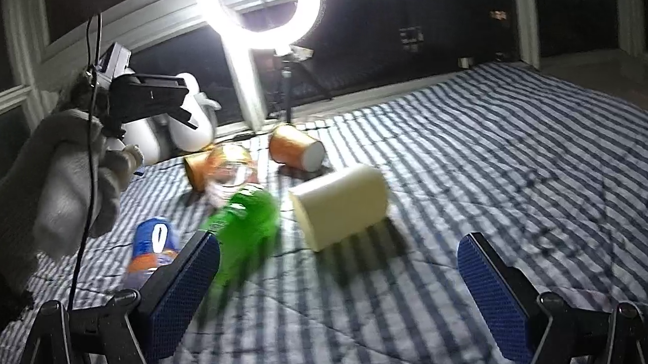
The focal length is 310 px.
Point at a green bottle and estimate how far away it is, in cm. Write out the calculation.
Pixel: (248, 219)
Edge pixels: (216, 211), (255, 250)
Span in the image = √((255 - 216)² + (250 - 211)²) = 55 px
Actual span ≈ 6.3 cm
Distance from the camera = focal length · actual span / span in the image = 310 · 6.3 / 55 = 35.5 cm
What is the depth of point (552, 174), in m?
0.350
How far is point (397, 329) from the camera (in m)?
0.220
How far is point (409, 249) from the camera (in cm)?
30.6
